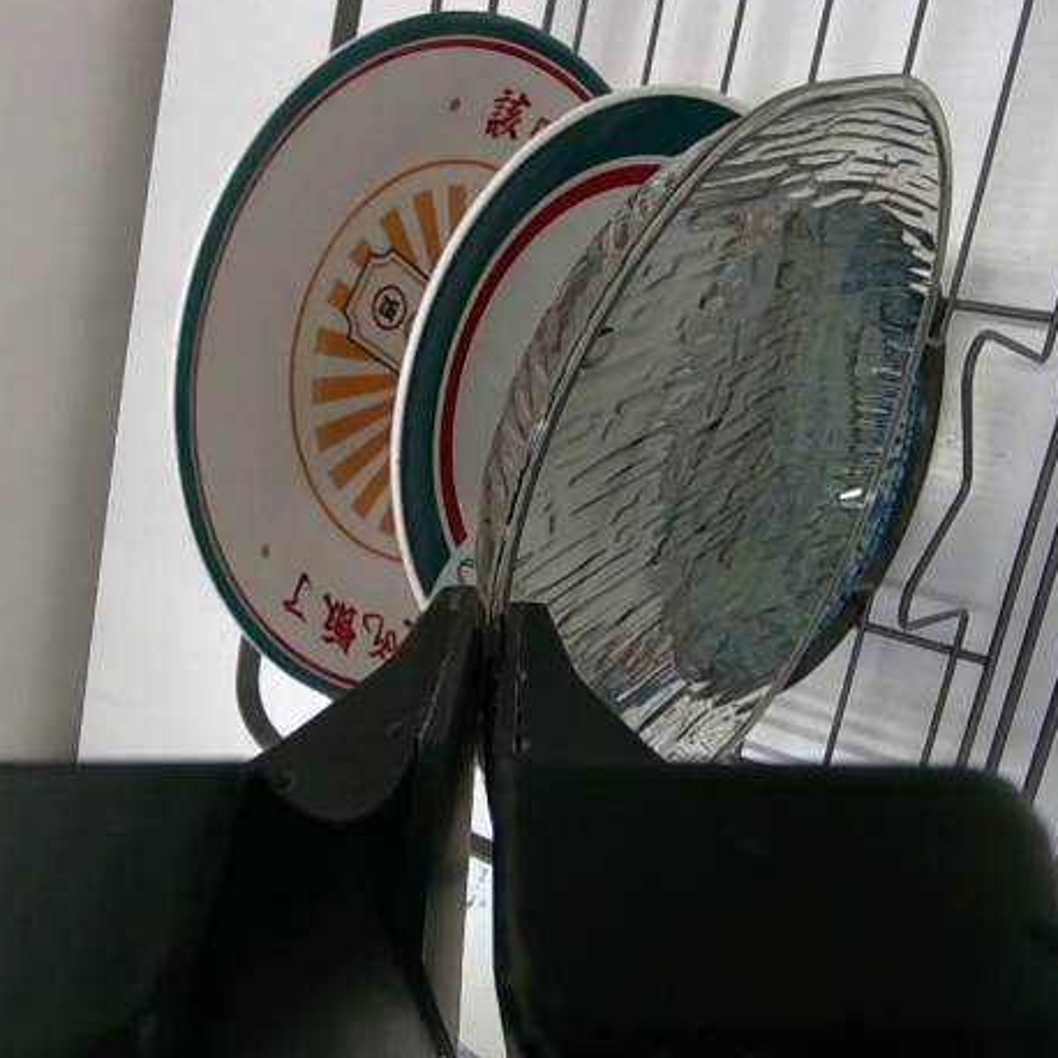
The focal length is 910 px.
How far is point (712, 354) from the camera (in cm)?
17.4
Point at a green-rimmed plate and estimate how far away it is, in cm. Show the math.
Pixel: (343, 204)
Edge pixels: (238, 623), (458, 15)
Span in pixels = sqrt((458 - 238)^2 + (623 - 15)^2) = 647 px
True span: about 16.2 cm
Depth = focal length * true span / span in pixels = 910 * 16.2 / 647 = 22.8 cm
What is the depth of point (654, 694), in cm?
19.9
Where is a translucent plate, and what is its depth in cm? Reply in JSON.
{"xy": [694, 456], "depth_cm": 18.4}
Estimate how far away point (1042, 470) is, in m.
0.301
